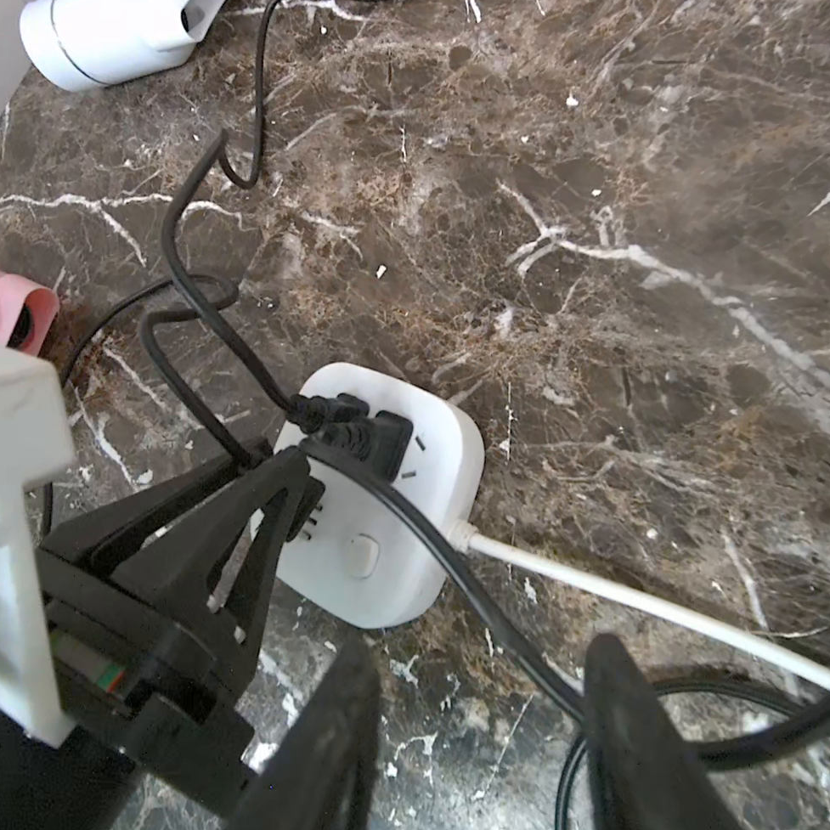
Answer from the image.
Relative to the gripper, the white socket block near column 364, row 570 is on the left.
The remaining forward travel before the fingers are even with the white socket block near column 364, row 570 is 11.9 cm.
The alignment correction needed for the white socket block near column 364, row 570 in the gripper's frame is 5.1 cm to the left and 10.5 cm down.
